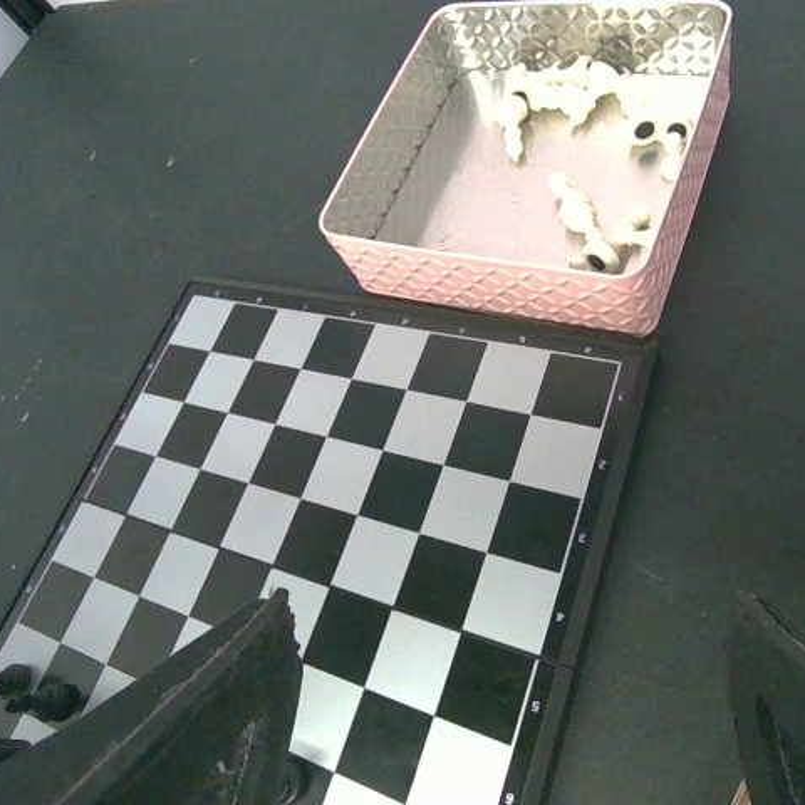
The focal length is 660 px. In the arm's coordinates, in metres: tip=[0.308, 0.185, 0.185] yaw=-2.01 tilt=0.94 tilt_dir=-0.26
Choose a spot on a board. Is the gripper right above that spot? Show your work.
Board: pixel (403, 465)
Going straight down, the gripper lands at: (620, 697)
Gap right in the image: about -0.087 m
Gap up in the image: about 0.096 m
Image right, in the arm's axes = (cos(yaw), sin(yaw)) = (cos(-2.01), sin(-2.01)) = (-0.425, -0.905)
Image up, in the arm's axes = (-sin(yaw), cos(yaw)) = (0.905, -0.425)
Move = gap right * image right + gap up * image up = -0.087 * (-0.425, -0.905) + 0.096 * (0.905, -0.425) = (0.124, 0.038) m
New position = tip + move = (0.308, 0.185) + (0.124, 0.038) = (0.432, 0.223) m
Length of the move = sqrt(0.124^2 + 0.038^2) = 0.130 m
Lined up (within 0.02 m)? 0.130 >= 0.02, so no
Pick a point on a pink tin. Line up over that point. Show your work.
Pink tin: pixel (436, 222)
Going straight down, the gripper lands at: (620, 697)
Gap right in the image: about -0.083 m
Gap up in the image: about 0.247 m
Image right, in the arm's axes = (cos(yaw), sin(yaw)) = (cos(-2.01), sin(-2.01)) = (-0.425, -0.905)
Image up, in the arm's axes = (-sin(yaw), cos(yaw)) = (0.905, -0.425)
Move = gap right * image right + gap up * image up = -0.083 * (-0.425, -0.905) + 0.247 * (0.905, -0.425) = (0.259, -0.030) m
New position = tip + move = (0.308, 0.185) + (0.259, -0.030) = (0.567, 0.155) m
Length of the move = sqrt(0.259^2 + (-0.030)^2) = 0.261 m
Lined up before moving (within 0.02 m)? 0.261 >= 0.02, so no
